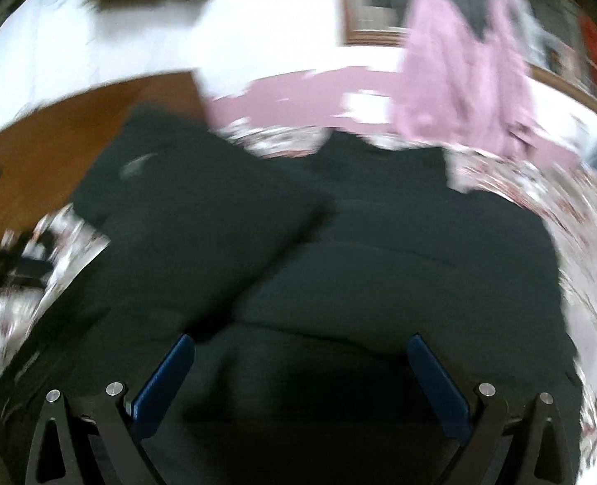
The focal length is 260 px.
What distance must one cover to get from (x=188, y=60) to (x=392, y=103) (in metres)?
1.165

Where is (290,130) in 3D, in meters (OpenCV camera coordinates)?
(-0.031, -0.451, 0.953)

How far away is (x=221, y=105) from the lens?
1.341 metres

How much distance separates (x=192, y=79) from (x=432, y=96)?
4.047 feet

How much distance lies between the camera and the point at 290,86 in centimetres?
111.3

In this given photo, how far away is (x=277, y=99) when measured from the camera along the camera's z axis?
1.181 m

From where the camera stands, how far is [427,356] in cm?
8.6

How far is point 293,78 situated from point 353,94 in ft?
1.027

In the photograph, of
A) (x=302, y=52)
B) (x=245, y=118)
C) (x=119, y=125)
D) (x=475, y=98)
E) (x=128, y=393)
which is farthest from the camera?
(x=245, y=118)

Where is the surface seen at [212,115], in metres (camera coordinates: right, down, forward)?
(-0.515, -0.778, 1.345)

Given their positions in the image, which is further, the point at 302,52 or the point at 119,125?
the point at 302,52

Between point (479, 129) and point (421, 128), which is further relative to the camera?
point (421, 128)

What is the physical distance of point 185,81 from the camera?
3.630 ft

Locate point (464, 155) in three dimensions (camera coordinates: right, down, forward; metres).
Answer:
(0.581, -0.319, 0.719)

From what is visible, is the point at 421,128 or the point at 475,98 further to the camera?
the point at 421,128

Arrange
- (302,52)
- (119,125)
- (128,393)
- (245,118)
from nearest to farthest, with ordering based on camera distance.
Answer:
(128,393)
(119,125)
(302,52)
(245,118)

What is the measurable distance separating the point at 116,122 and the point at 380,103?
1187 mm

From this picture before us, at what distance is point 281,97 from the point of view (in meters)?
1.165

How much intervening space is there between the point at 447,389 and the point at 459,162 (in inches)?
32.68

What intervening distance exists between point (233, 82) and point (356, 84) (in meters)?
0.701

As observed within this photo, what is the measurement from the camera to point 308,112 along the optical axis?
1157mm

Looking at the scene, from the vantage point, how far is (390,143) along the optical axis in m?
0.748

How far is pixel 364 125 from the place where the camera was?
107.0 centimetres
